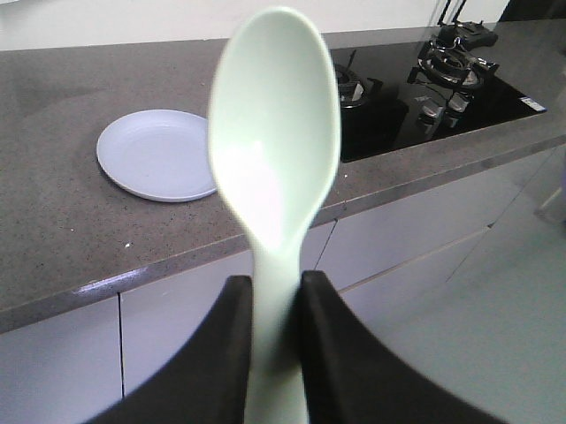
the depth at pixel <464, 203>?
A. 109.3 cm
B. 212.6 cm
A
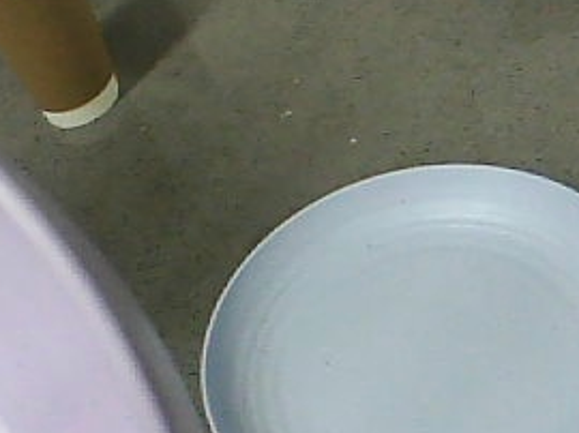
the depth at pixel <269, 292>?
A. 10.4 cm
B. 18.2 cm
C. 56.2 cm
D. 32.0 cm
C
